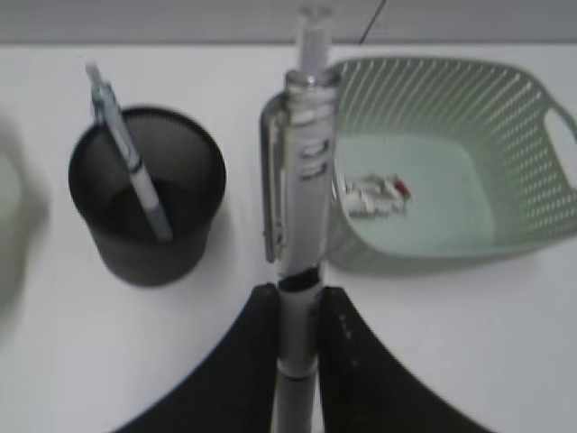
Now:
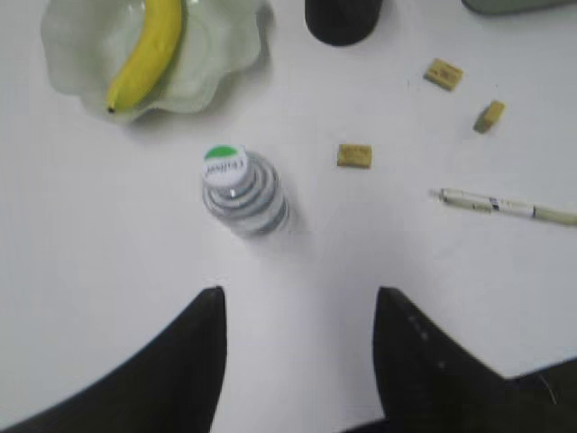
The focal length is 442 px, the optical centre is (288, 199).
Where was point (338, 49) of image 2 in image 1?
[137, 283]
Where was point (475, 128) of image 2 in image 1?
out of view
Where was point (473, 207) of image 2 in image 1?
out of view
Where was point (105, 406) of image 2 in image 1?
on the gripper
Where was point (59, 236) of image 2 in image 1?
out of view
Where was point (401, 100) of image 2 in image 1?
hidden
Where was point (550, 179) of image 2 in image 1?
out of view
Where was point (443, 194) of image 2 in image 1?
out of view
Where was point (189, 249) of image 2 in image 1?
out of view
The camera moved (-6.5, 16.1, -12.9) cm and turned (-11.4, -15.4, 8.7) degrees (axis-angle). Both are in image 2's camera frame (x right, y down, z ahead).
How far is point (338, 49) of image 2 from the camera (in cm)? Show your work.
Match in image 1: (137, 283)
Lens distortion: small
Corrected for the turn = (137, 283) rotated by (11.4, 15.4, -8.7) degrees = (270, 204)
Parallax in y = 204 − 49 = 155 px
Pixels from centre = 204 − 199 = 5 px
Depth = (focal length × move down − pixels from centre × move ahead) / parallax = (442 × 16.1 − 5 × (-12.9)) / 155 = (7116.2 − (-64.5)) / 155 = 7180.7 / 155 = 46.3 cm
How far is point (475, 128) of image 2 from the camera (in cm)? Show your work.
Match in image 1: out of view, so can't triangulate
Depth ≈ 44.0 cm
